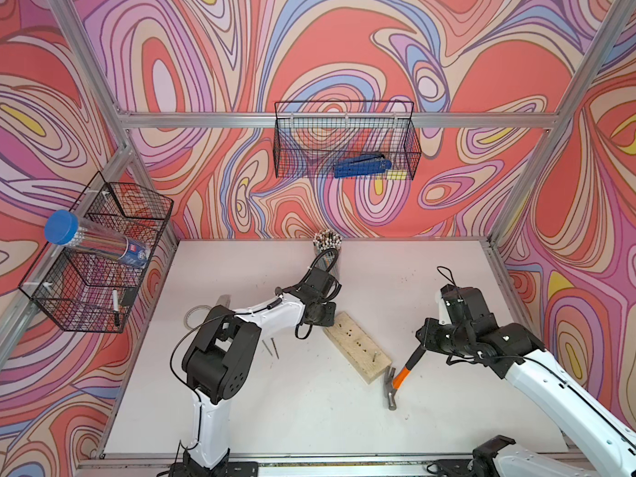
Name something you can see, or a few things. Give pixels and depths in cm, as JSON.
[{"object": "clear bottle blue cap", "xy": [63, 227], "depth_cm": 63.0}]
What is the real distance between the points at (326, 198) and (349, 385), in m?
0.608
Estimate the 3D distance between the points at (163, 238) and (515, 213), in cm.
124.0
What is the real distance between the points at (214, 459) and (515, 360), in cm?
55.7
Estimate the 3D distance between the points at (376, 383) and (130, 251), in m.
0.687
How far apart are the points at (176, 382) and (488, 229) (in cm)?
116.5
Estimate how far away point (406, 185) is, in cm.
110.8
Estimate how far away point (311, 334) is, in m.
0.867
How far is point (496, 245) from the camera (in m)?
1.268
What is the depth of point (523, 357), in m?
0.509
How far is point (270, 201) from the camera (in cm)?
114.8
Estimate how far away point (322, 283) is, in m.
0.799
